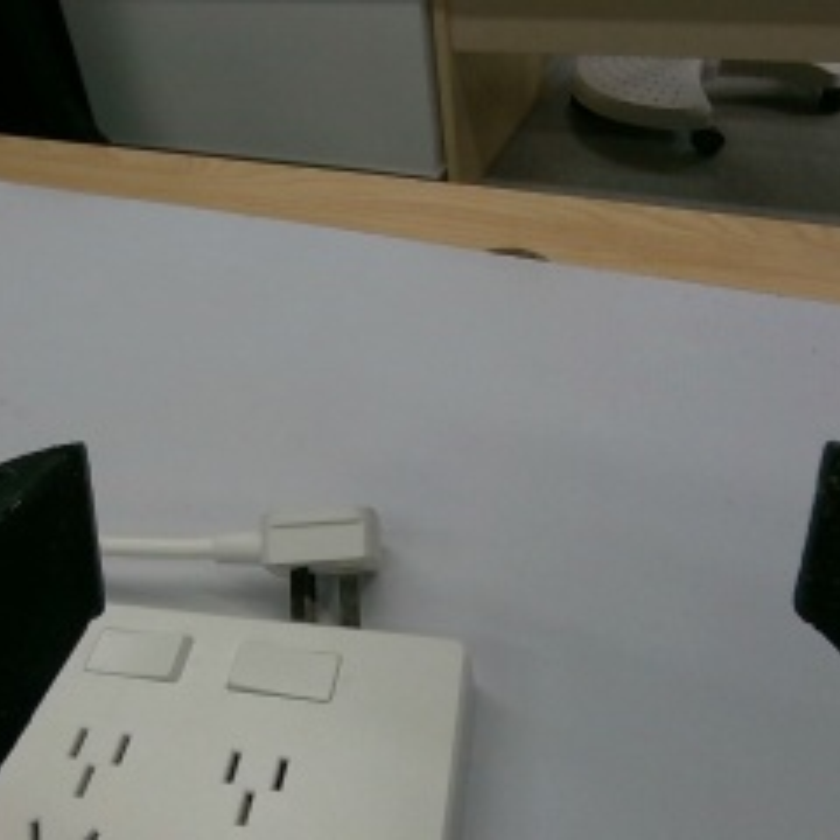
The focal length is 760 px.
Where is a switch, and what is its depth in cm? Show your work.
Position in the image: (278, 673)
Edge pixels: (235, 664), (335, 678)
Size in pixels = √((335 − 235)² + (678 − 664)²) = 101 px
True size ≈ 2.8 cm
Depth = focal length × true size / size in pixels = 760 × 2.8 / 101 = 21.1 cm
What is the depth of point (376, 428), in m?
0.305
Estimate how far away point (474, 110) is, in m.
1.520
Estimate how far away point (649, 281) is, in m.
0.348
